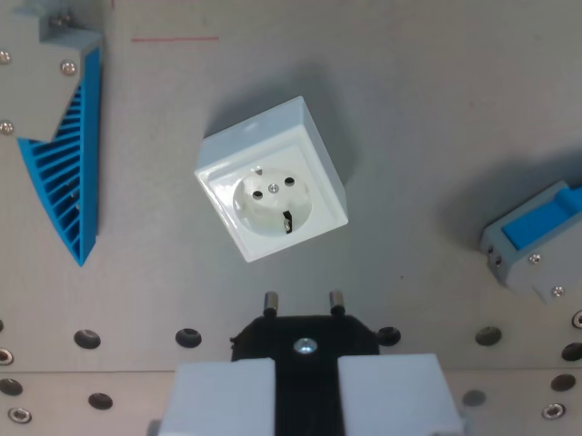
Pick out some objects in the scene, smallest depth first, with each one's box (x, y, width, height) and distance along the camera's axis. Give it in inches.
- gray blue clamp block: [0, 5, 102, 260]; 10.2 in
- white power socket: [195, 97, 153, 165]; 11.4 in
- blue plastic ribbed part: [18, 48, 83, 217]; 11.6 in
- gray blue clamp block: [480, 181, 102, 122]; 12.2 in

